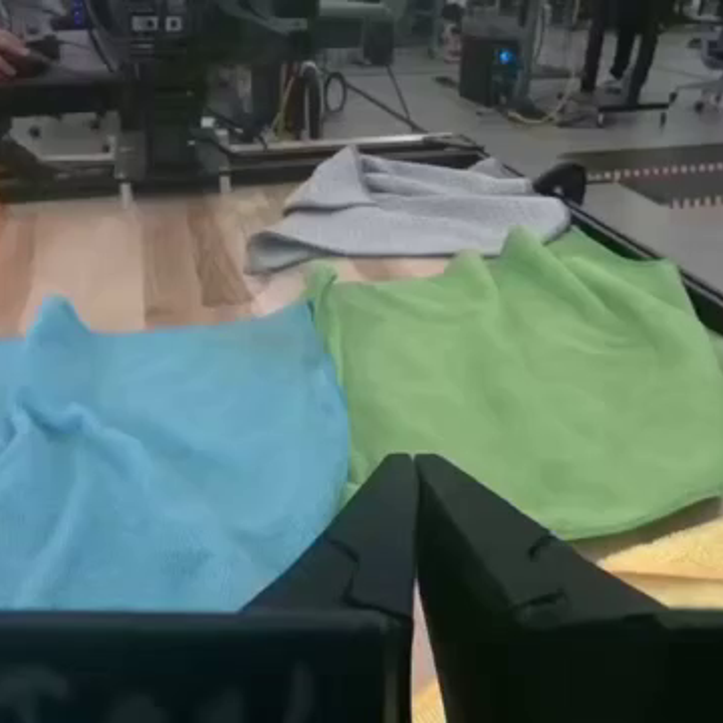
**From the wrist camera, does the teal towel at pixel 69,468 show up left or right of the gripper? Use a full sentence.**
In this image, the teal towel at pixel 69,468 sits on the gripper's left.

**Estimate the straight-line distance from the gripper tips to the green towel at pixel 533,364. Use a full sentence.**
The gap between the jaw tips and the green towel at pixel 533,364 is about 33.7 cm.

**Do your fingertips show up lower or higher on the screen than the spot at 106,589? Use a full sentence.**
The fingertips are higher in the camera image.

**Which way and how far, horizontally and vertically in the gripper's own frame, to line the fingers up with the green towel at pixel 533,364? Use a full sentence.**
Move the gripper 10.8 cm to the right and 9.3 cm down.

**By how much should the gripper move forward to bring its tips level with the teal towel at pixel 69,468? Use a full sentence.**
Depth-wise, along the approach, the teal towel at pixel 69,468 lies in front of the fingers by 20.5 cm.

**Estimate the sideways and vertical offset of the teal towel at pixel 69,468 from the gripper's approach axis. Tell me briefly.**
It's 15.9 cm to the left and 11.4 cm down.

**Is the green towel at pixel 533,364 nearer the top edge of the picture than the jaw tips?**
Yes.

